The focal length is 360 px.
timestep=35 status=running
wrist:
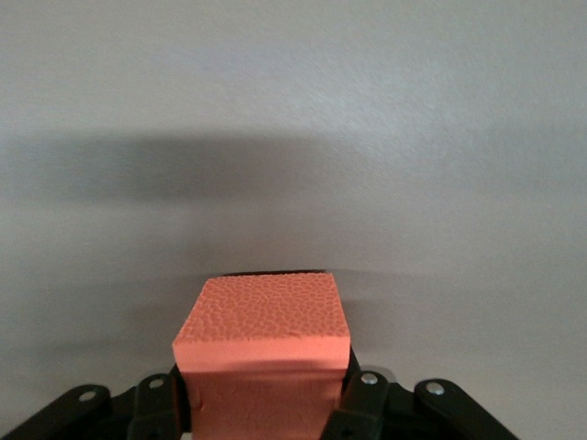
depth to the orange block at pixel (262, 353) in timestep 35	114 mm
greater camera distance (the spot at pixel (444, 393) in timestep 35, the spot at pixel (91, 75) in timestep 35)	The spot at pixel (91, 75) in timestep 35
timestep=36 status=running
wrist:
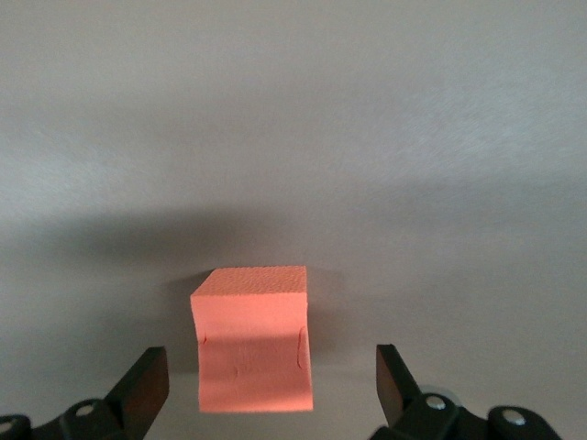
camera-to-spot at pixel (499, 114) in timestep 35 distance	157 mm
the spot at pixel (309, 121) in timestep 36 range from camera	219 mm
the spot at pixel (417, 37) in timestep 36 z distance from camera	216 mm
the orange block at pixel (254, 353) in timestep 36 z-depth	182 mm
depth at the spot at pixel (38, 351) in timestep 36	235 mm
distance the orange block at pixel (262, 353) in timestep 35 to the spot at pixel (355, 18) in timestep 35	137 mm
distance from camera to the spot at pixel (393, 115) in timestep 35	156 mm
